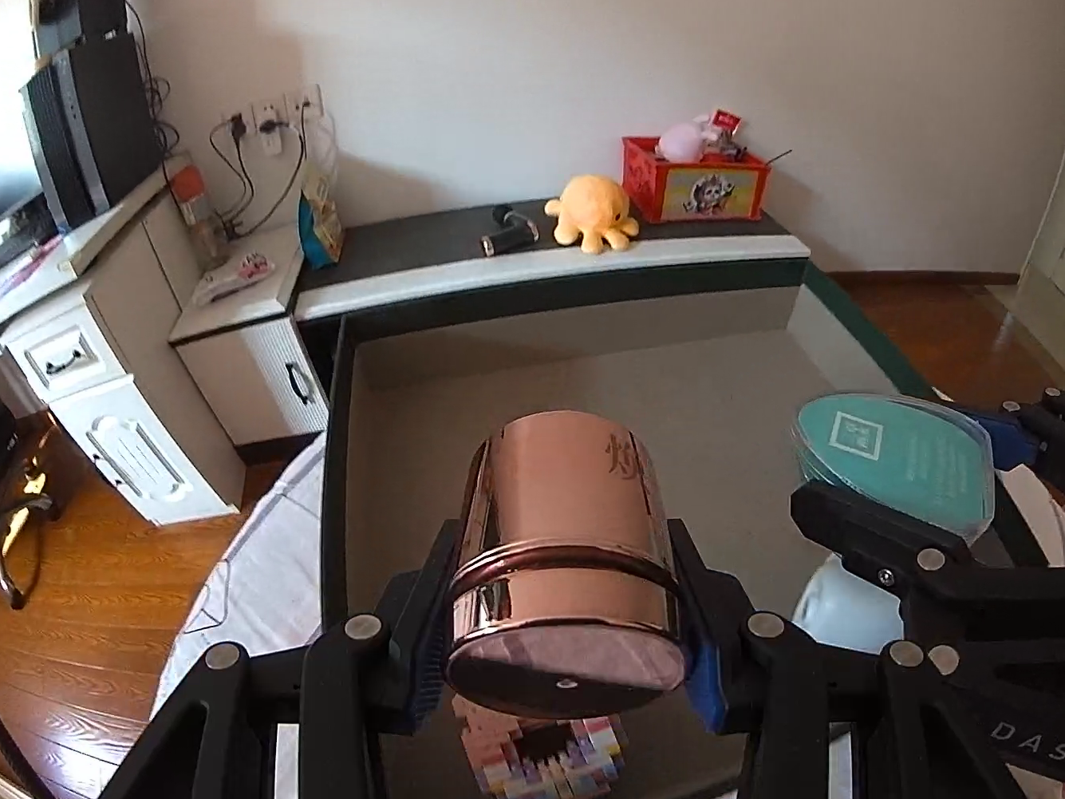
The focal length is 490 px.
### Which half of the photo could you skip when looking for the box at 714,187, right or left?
left

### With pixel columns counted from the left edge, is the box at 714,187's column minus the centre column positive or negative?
positive

